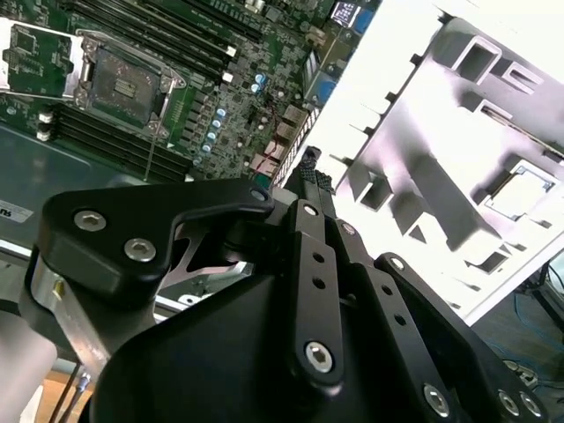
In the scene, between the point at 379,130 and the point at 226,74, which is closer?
the point at 226,74

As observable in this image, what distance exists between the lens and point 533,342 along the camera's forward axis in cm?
174.0

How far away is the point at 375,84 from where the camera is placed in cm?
34.1

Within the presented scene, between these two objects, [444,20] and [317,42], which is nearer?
[317,42]

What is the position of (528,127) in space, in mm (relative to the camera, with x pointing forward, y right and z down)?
(351, 252, -84)

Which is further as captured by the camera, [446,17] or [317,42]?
[446,17]

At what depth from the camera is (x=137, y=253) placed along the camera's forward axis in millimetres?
73

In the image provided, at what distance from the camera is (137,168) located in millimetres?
373

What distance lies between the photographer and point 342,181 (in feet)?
1.295

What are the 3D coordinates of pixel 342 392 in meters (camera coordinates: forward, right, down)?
(0.067, 0.012, 0.035)

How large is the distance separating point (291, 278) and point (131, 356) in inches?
1.51

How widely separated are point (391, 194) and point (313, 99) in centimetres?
17.0

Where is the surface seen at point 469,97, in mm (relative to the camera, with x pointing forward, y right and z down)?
(336, 183, -109)

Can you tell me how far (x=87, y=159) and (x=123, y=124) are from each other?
2.45 inches

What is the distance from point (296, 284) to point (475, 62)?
1.017ft

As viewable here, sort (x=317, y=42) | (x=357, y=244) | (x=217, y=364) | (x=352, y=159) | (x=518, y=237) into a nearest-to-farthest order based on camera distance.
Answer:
(x=217, y=364)
(x=357, y=244)
(x=317, y=42)
(x=352, y=159)
(x=518, y=237)

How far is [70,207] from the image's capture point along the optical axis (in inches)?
2.97

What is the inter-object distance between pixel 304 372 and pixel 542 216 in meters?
0.472

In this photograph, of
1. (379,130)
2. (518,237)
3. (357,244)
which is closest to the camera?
(357,244)

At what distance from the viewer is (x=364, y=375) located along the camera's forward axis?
7.3cm

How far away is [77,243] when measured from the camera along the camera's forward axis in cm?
6.9

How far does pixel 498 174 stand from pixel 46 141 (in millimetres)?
485

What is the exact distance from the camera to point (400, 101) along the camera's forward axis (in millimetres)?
345
